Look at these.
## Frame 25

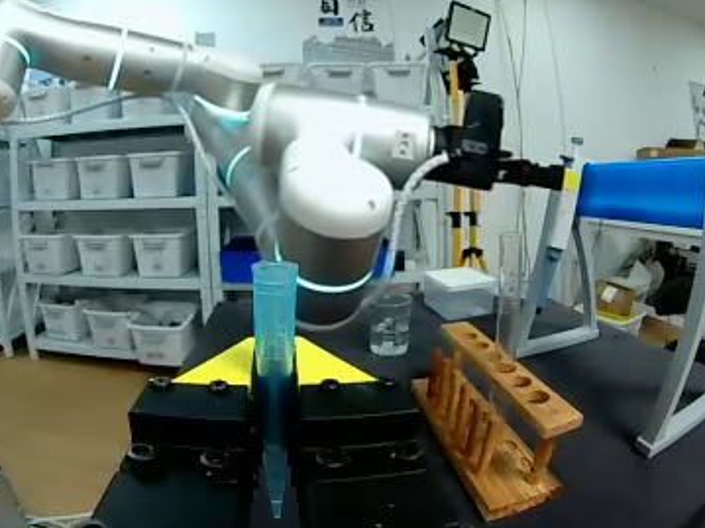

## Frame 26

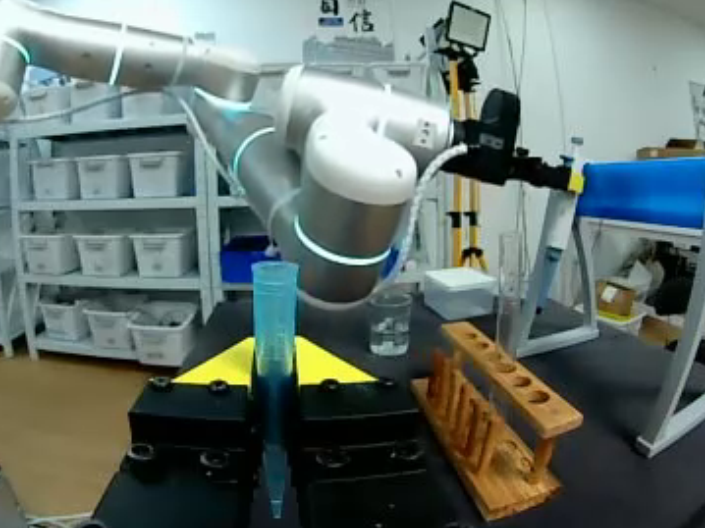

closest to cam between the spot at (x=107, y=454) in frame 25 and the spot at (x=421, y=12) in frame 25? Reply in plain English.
Of the two, the spot at (x=107, y=454) in frame 25 and the spot at (x=421, y=12) in frame 25, the one nearest the camera is the spot at (x=107, y=454) in frame 25.
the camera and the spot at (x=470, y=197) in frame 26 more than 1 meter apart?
yep
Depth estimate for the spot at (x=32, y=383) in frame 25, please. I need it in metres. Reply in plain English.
From where the picture was taken, the spot at (x=32, y=383) in frame 25 is about 1.63 meters away.
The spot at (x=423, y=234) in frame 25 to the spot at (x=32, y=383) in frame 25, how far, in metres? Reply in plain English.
A string stretched from the spot at (x=423, y=234) in frame 25 to the spot at (x=32, y=383) in frame 25 would measure 2.40 meters.
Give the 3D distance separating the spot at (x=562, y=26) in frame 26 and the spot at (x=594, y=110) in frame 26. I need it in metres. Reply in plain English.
The actual distance between the spot at (x=562, y=26) in frame 26 and the spot at (x=594, y=110) in frame 26 is close to 0.70 meters.
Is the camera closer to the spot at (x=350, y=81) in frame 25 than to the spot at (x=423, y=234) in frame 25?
yep
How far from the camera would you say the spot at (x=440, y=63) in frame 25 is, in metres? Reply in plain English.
The z-distance from the camera to the spot at (x=440, y=63) in frame 25 is 1.89 meters.
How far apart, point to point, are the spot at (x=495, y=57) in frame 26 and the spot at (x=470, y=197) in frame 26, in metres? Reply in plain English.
The distance separating the spot at (x=495, y=57) in frame 26 and the spot at (x=470, y=197) in frame 26 is roughly 1.08 meters.
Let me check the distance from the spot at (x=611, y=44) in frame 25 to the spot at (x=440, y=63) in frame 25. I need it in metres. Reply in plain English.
Measured in 3D, the distance from the spot at (x=611, y=44) in frame 25 to the spot at (x=440, y=63) in frame 25 is 2.15 meters.
